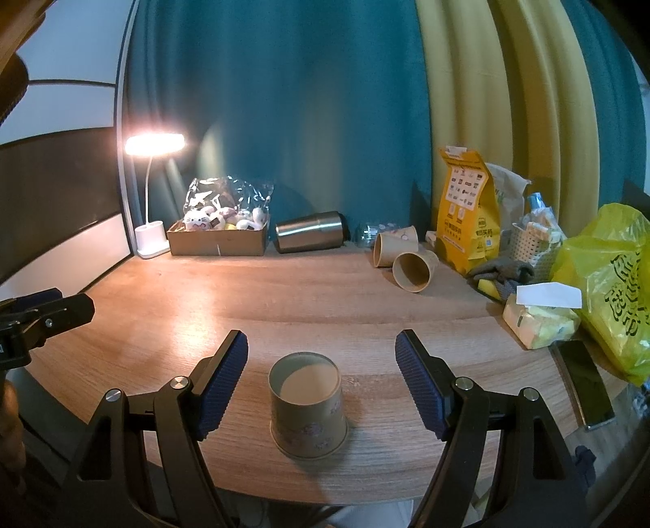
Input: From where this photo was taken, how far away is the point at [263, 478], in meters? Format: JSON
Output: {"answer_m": 0.149}
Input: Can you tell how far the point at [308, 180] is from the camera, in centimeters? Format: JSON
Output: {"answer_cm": 60.8}
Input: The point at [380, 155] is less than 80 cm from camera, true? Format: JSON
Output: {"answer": true}
